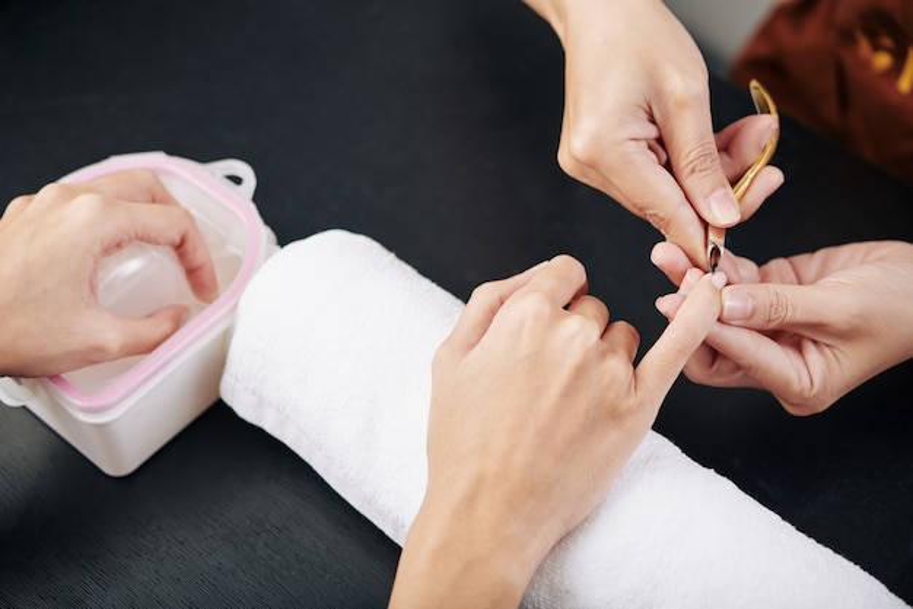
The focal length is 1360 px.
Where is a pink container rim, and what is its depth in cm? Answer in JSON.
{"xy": [204, 316], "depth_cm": 65.5}
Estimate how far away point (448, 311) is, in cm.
64.8
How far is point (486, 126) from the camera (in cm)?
82.1
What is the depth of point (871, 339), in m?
0.662
